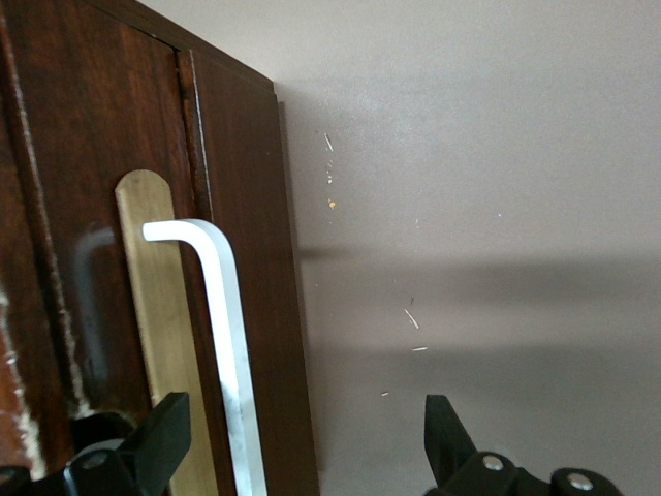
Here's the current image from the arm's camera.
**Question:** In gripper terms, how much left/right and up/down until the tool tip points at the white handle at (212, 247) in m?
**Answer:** 0.036 left / 0.065 up

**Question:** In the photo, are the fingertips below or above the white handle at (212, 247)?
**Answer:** below

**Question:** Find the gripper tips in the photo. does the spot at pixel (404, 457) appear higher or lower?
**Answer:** lower

